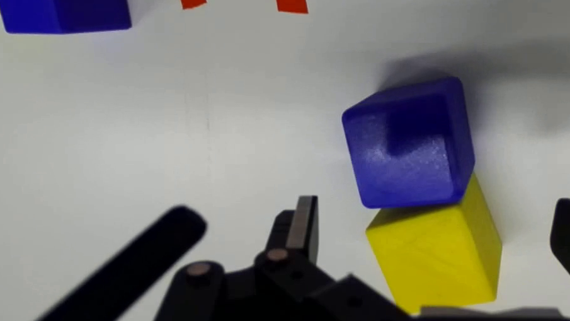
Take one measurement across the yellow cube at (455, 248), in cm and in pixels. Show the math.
Actual size ≈ 6.5 cm
Endpoints: (384, 277), (498, 231)
Size in pixels = √((498 - 384)² + (277 - 231)²) = 123 px
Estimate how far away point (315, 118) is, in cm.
25.8
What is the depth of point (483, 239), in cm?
20.5
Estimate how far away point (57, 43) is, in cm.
32.1
